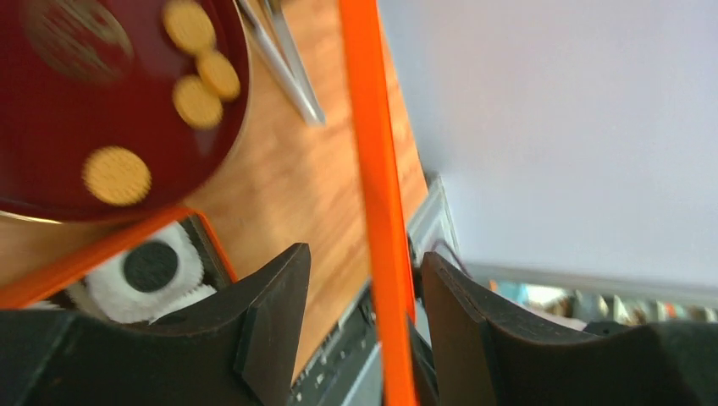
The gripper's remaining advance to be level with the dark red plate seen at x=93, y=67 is 19.9 centimeters.
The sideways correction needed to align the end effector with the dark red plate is 23.2 centimeters to the left.
